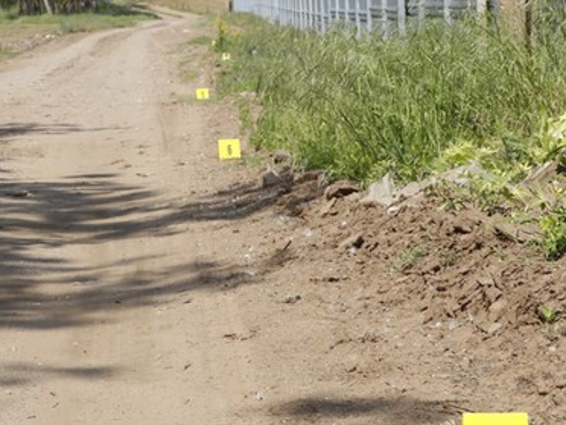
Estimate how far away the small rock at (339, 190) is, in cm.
905.5
